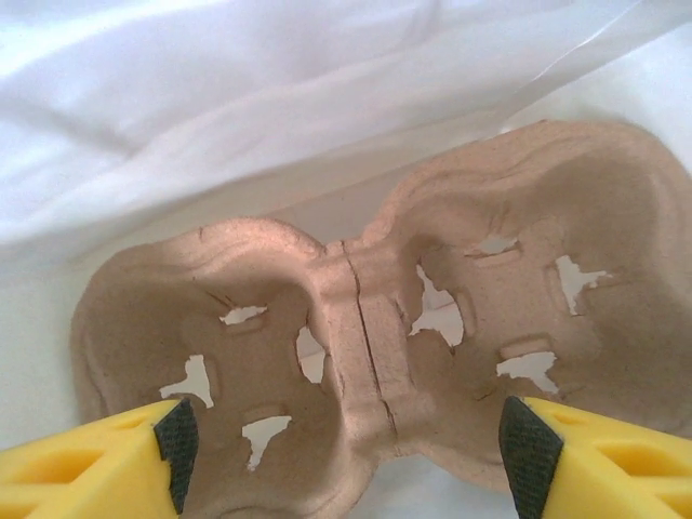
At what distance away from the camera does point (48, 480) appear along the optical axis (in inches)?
2.73

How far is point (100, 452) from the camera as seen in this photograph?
0.227ft

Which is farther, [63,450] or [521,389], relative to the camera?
[521,389]

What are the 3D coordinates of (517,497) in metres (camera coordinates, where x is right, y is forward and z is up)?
(0.036, 0.086, -0.048)

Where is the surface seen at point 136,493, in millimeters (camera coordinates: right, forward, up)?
(-33, 69, -38)

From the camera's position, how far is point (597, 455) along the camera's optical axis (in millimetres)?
65

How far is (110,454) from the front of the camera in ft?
0.221

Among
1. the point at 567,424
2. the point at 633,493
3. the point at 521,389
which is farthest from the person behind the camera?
the point at 521,389

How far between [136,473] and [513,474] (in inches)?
2.83

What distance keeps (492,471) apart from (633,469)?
0.051 metres

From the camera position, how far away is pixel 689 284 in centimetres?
12.3

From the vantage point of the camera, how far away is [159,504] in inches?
3.03

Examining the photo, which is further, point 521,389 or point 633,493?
point 521,389

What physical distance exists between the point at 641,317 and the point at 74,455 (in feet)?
0.509

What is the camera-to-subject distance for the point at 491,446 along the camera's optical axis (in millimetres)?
125

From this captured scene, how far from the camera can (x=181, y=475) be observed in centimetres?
8.6

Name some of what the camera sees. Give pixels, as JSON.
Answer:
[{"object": "brown cup carrier", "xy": [378, 346]}]

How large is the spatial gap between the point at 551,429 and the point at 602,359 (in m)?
0.085
